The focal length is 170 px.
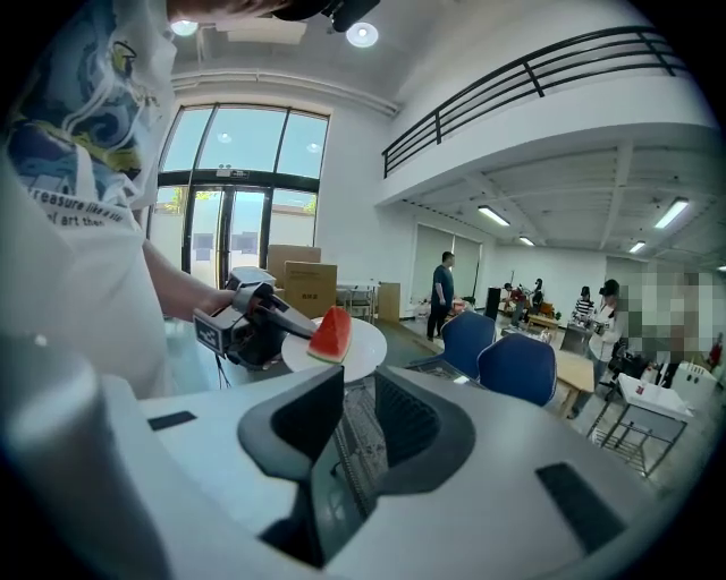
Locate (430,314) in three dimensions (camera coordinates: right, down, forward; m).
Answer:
(1.323, 0.544, 3.171)

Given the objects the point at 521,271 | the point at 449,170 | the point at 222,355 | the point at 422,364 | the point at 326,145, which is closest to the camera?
the point at 222,355

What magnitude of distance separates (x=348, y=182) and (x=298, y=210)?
3.850ft

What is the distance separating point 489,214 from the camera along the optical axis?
2.647 m

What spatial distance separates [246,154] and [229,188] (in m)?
0.766

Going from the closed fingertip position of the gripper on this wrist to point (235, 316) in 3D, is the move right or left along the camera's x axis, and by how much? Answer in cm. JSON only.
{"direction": "left", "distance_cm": 17.1}

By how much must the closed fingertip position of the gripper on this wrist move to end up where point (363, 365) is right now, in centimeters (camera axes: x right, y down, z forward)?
(0.9, 5.1, 10.7)

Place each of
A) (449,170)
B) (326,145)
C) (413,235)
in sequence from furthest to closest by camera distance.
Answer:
(413,235), (326,145), (449,170)

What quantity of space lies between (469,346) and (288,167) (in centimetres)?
405.2

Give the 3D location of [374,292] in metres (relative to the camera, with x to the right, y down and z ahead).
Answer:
(0.266, 0.136, 3.531)

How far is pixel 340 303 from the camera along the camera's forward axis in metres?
2.995

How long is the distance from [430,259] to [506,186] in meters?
2.631

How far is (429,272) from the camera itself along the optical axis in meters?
4.532

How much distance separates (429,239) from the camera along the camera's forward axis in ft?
14.327

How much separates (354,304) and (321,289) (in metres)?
1.302

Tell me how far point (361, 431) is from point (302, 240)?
3.471 metres

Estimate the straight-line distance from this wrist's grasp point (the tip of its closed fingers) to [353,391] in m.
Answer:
0.589

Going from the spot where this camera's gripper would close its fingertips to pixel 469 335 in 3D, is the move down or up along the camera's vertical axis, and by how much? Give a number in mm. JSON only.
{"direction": "down", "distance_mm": 305}

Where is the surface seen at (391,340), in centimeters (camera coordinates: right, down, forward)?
(48.8, 88.6, 271.4)

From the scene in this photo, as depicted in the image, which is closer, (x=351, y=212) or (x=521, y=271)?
(x=351, y=212)

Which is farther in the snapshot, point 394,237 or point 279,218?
point 394,237

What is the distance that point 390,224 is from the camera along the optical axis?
12.387 ft

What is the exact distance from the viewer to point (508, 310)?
502.1 centimetres

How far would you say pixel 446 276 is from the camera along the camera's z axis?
2.915 m

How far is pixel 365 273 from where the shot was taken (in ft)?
12.265

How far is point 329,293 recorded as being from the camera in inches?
75.22

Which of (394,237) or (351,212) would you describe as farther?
(394,237)
